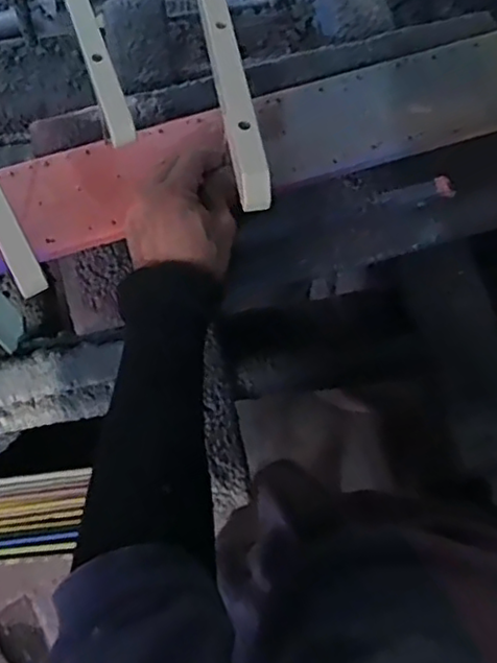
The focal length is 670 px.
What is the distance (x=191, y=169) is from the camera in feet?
1.566

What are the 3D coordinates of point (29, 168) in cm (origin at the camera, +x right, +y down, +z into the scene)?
(-18.5, -13.9, 53.2)

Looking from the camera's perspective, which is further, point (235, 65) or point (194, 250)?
point (194, 250)

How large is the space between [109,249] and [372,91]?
10.37 inches

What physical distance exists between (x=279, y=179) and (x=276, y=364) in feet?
0.529

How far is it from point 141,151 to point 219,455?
0.257 meters

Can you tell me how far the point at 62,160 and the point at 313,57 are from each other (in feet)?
0.827

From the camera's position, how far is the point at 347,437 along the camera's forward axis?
1.517m

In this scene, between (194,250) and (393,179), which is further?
(393,179)

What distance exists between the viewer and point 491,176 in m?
0.616

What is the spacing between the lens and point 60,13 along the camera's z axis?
5.205 feet

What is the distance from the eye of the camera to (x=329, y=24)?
2.273 ft

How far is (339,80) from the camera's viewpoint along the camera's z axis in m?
0.585

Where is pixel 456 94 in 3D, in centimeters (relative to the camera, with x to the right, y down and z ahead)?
(17.4, -20.6, 58.5)

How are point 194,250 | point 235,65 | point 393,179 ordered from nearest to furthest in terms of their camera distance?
1. point 235,65
2. point 194,250
3. point 393,179

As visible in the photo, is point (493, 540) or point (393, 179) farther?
point (393, 179)

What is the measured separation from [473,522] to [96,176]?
37.0 centimetres

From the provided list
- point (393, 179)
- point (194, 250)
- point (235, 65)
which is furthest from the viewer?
point (393, 179)

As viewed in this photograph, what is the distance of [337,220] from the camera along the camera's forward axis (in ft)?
1.863

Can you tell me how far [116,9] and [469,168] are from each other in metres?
0.377

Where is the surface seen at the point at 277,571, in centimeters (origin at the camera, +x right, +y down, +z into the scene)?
(1.6, 17.5, 55.2)

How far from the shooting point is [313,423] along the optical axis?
151.8cm

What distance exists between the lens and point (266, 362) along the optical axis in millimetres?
602
